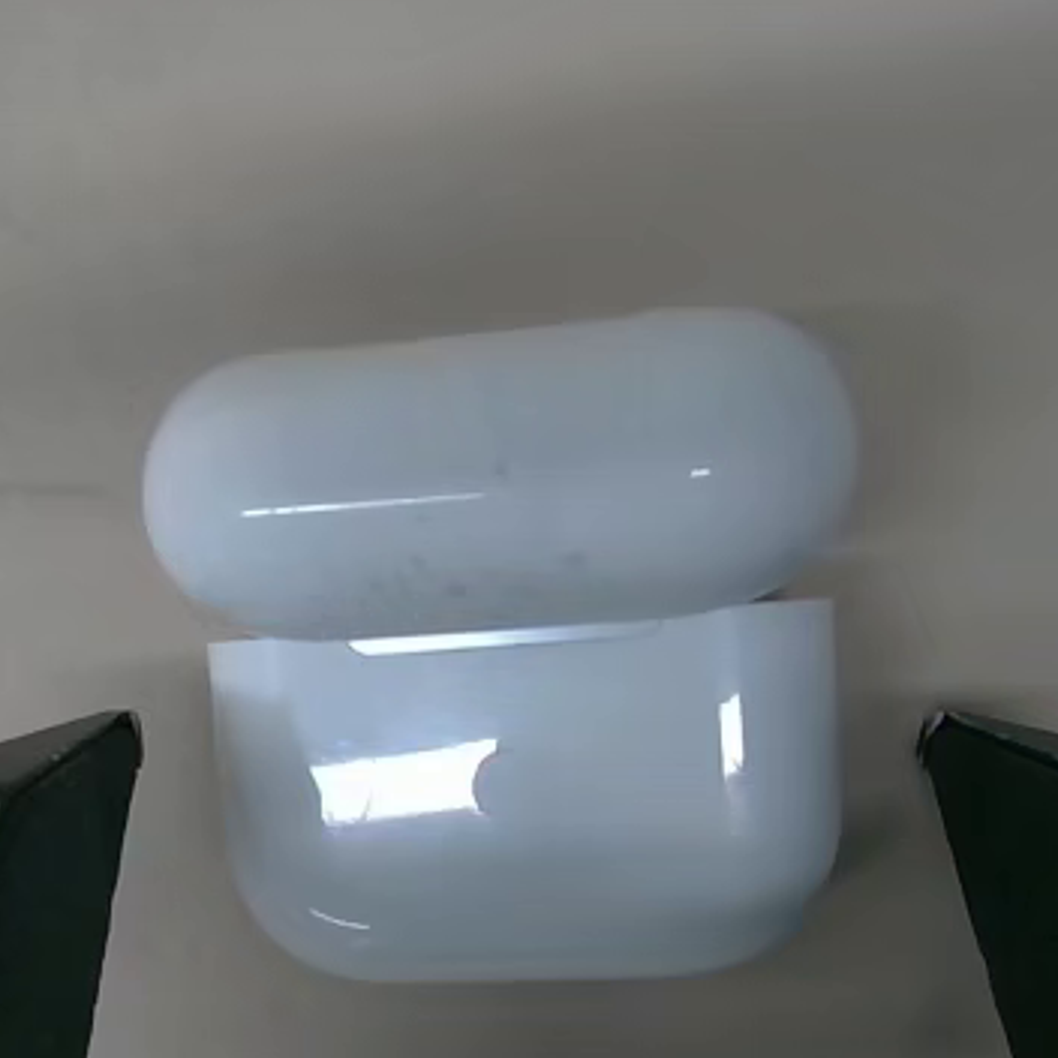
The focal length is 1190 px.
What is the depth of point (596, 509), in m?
0.078
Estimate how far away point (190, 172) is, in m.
0.108
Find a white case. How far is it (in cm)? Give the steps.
Location: (515, 647)
Endpoints: (497, 335), (510, 978)
Size in the image = sqrt((510 - 497)^2 + (978 - 335)^2) = 643 px
Actual size ≈ 4.8 cm
Distance = focal length * actual size / size in the image = 1190 * 4.8 / 643 = 8.9 cm
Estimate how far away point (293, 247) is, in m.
0.107
